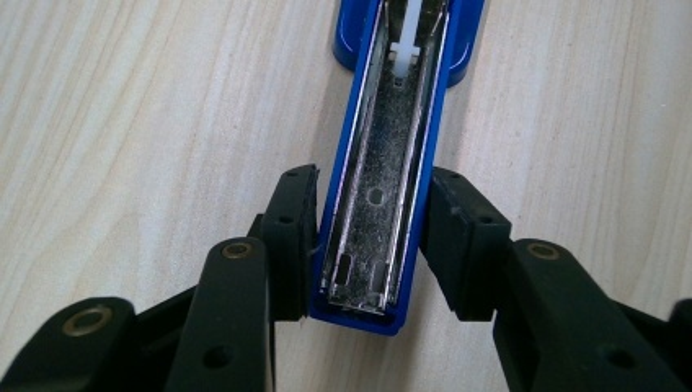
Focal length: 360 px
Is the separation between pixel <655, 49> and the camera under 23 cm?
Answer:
Yes.
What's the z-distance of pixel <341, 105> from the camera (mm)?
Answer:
Around 130 mm.
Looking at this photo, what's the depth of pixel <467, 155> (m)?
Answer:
Depth: 0.127 m.
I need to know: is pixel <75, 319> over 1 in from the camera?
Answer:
Yes.
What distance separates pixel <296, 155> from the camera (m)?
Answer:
Roughly 0.128 m.
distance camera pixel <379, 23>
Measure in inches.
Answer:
Pixel <379, 23> sits about 3.7 in away.
